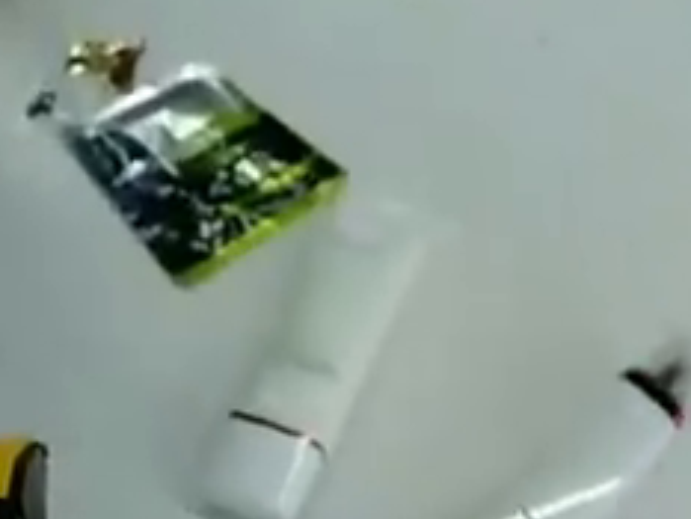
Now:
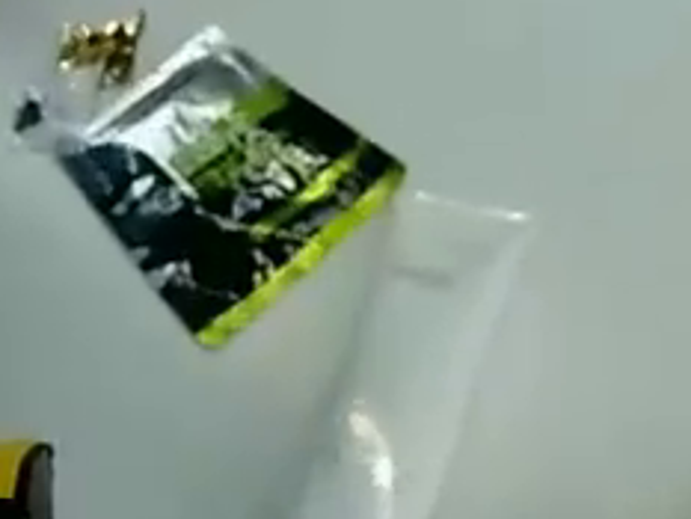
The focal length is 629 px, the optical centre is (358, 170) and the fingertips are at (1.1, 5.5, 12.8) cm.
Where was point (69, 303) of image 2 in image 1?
[63, 251]
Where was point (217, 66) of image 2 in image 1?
[205, 88]
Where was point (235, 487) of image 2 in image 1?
[194, 393]
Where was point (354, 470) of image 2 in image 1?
[296, 369]
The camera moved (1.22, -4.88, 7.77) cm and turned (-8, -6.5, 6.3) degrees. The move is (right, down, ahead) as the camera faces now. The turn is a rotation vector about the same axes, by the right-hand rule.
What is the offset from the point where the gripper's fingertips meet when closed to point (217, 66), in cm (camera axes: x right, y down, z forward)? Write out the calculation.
Match in image 1: (205, 88)
Lens distortion: small
With the camera's turn undone = (205, 88) rotated by (8, 6.5, -6.3) degrees = (263, 13)
Parallax in y = 13 − 66 = -53 px
Pixels from centre = 13 − 170 = -157 px
Depth = (focal length × move down − pixels from centre × move ahead) / parallax = (629 × (-4.88) − (-157) × 7.77) / (-53) = (-3069.52 − (-1219.89)) / (-53) = -1849.63 / (-53) = 34.9 cm
Right of the camera ≈ -8.0 cm
Down from the camera ≈ -5.9 cm
From the fingertips = (right, down, depth) − fingertips = (-8.0, -5.9, 34.9) − (1.1, 5.5, 12.8) = (-9.1, -11.4, 22.1) cm
Between the fingers? no
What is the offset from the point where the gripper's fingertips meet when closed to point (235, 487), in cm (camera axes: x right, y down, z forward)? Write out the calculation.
Match in image 1: (194, 393)
Lens distortion: too large to triangulate
Depth by eye ≈ 21.0 cm
Right of the camera ≈ -4.6 cm
Down from the camera ≈ 11.9 cm
From the fingertips = (right, down, depth) − fingertips = (-4.6, 11.9, 21.0) − (1.1, 5.5, 12.8) = (-5.7, 6.4, 8.2) cm
Between the fingers? no
